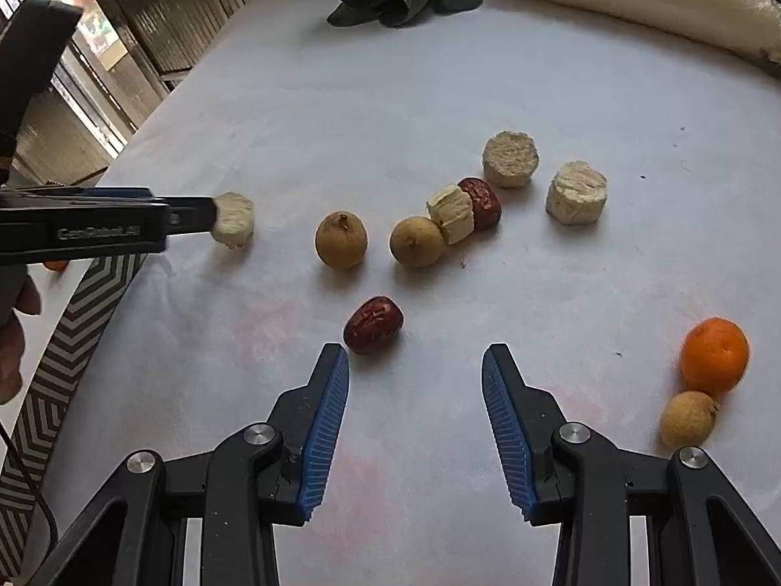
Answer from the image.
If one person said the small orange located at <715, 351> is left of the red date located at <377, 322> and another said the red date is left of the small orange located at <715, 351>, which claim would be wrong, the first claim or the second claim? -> the first claim
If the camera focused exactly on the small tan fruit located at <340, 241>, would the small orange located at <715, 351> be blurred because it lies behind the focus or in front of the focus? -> in front of the focus
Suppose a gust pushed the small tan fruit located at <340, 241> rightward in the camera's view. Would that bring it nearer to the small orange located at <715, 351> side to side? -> yes
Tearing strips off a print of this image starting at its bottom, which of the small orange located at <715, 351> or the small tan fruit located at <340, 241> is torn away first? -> the small orange
